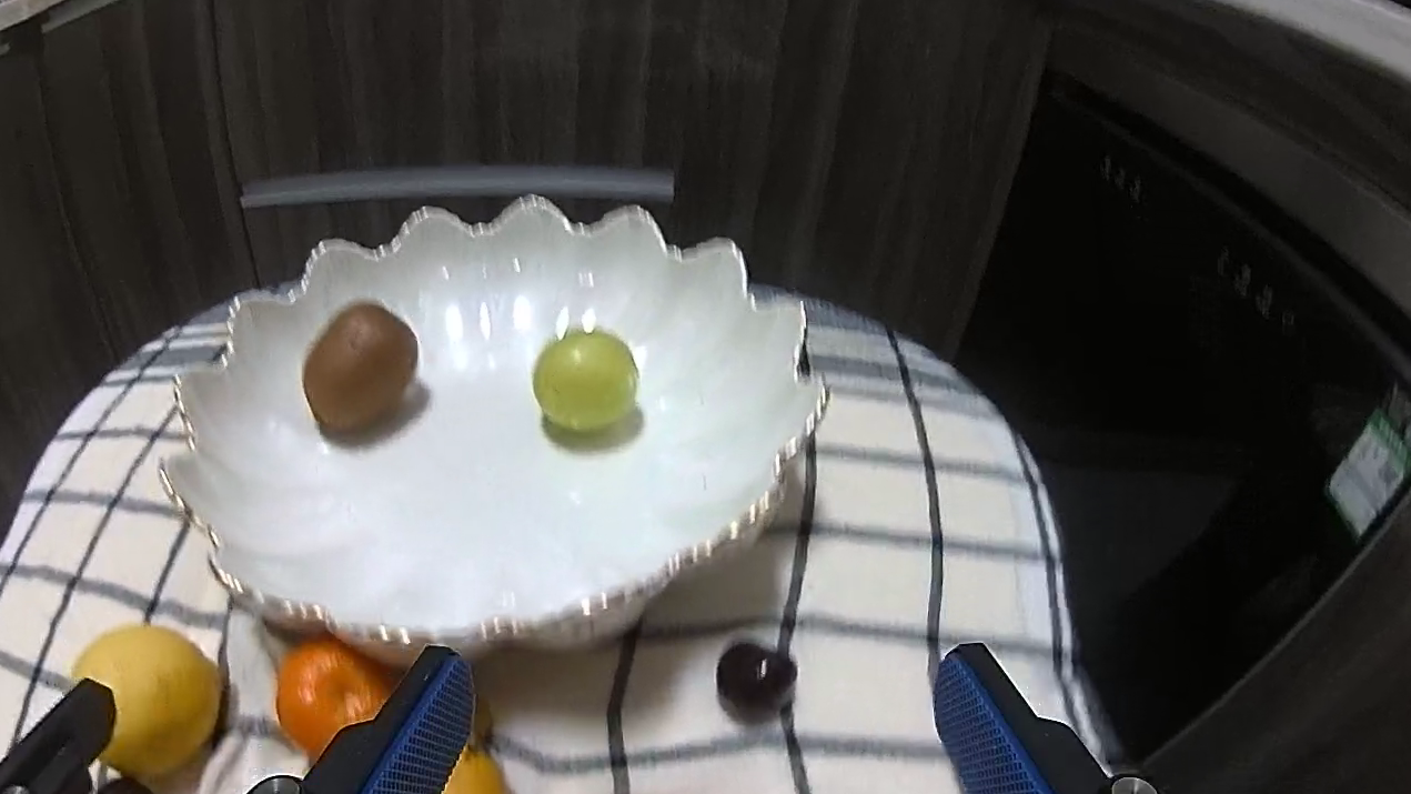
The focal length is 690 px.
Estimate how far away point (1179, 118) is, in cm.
40.8
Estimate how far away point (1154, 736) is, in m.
0.456
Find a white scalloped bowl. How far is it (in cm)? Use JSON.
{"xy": [470, 544], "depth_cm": 27.6}
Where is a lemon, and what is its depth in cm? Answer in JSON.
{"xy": [148, 697], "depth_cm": 16.1}
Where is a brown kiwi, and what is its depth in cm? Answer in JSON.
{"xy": [359, 364], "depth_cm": 28.9}
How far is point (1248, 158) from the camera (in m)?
0.340
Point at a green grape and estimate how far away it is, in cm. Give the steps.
Pixel: (584, 379)
Edge pixels: (533, 380), (636, 380)
Apparent span = 636 - 533 = 103 px
True span ≈ 4.8 cm
Distance from the camera = focal length * true span / apparent span = 690 * 4.8 / 103 = 32.2 cm
